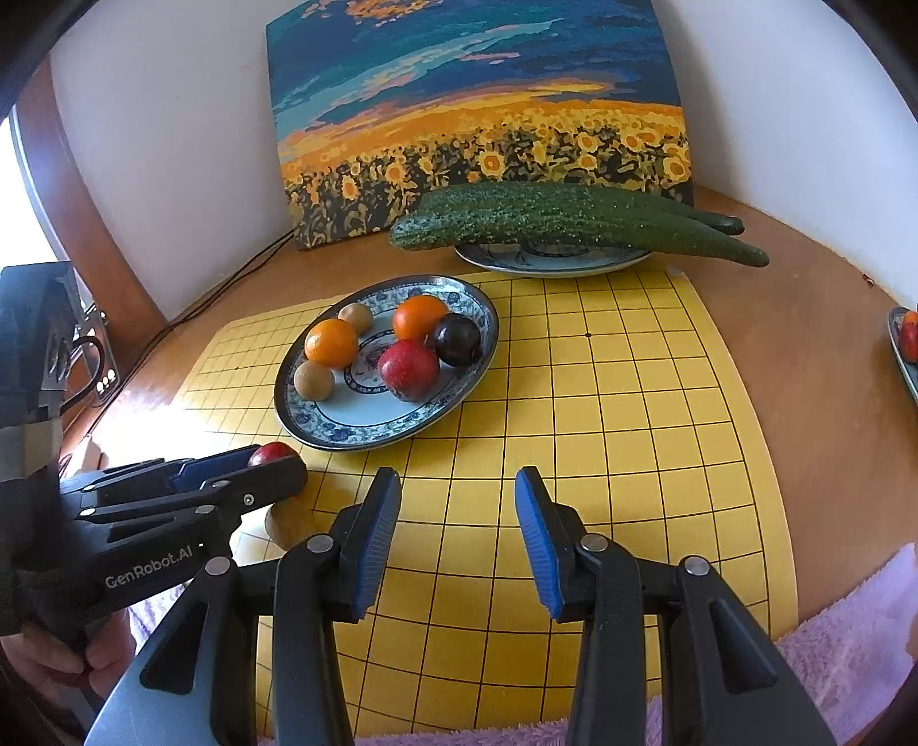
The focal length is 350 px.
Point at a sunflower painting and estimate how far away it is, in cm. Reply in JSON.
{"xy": [396, 99], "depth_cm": 30.0}
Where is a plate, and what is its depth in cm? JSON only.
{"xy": [361, 415], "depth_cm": 19.4}
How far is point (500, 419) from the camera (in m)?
0.178
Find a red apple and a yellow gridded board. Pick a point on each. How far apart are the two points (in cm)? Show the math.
Red apple: at (409, 366), depth ≈ 17.2 cm
Yellow gridded board: at (613, 384), depth ≈ 17.4 cm
Gap in the image plane ≈ 10.6 cm
Depth gap = 17.4 − 17.2 = 0.2 cm
Total distance = √(gap in the image plane² + depth gap²) = √(10.6² + 0.2²) = 10.6 cm
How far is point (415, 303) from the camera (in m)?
0.203
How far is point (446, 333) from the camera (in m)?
0.182
